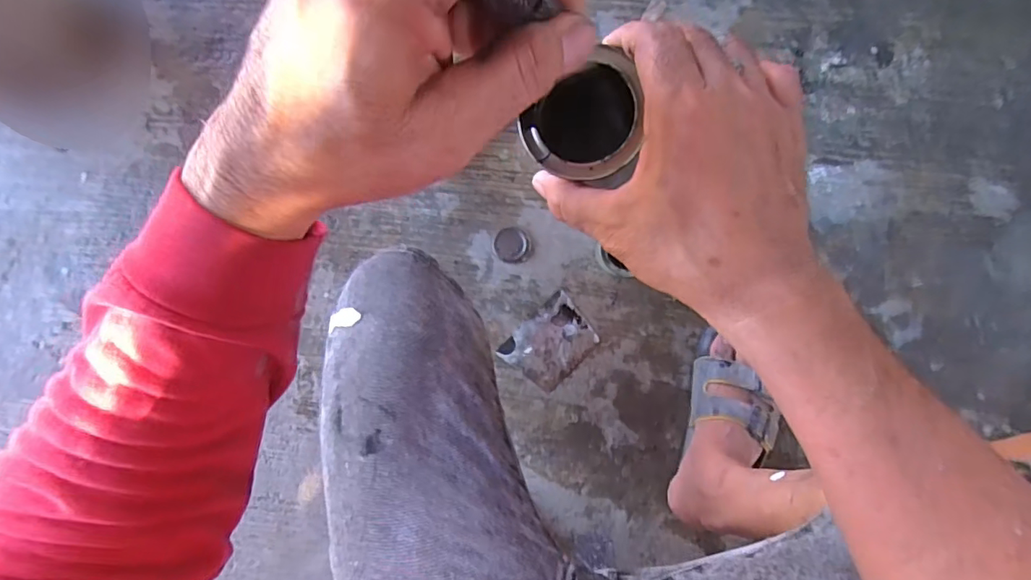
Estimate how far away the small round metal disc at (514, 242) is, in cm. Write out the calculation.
Edges: (493, 245), (531, 245)
True size ≈ 5.3 cm
Size in the image = 531 - 493 = 38 px
Focal length ≈ 530 px
Depth = focal length · true size / size in the image = 530 · 5.3 / 38 = 73.9 cm
